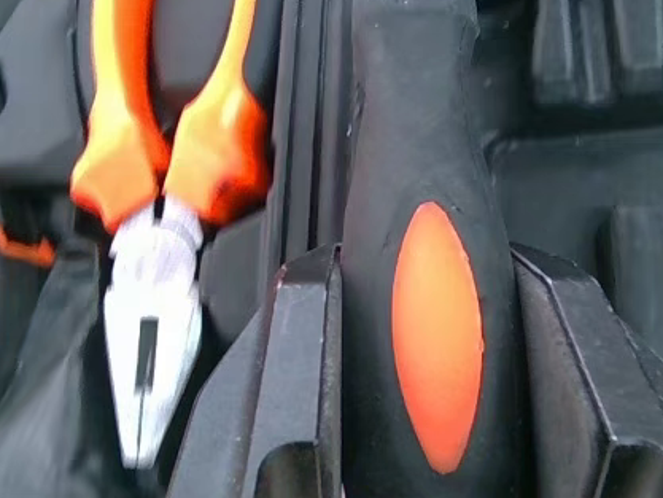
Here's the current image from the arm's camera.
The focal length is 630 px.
Q: please estimate depth for the long screwdriver at (x=434, y=261)
A rough figure will do.
A: 3in.
Q: Tell me the distance from the viewpoint to the spot at pixel (x=81, y=412). A rough figure will do.
A: 5in.
Q: What depth would a depth sensor at the camera report for the spot at pixel (x=353, y=229)? A rough figure will do.
A: 3in.
Q: Roughly how far is the long screwdriver at (x=434, y=261) from the spot at pixel (x=81, y=412) in the actual scene? A rough figure will do.
A: 3in.
Q: Not the pixel distance, the real one: how far is the spot at pixel (x=463, y=314) from the spot at pixel (x=34, y=110)? A rough figure will do.
A: 5in.
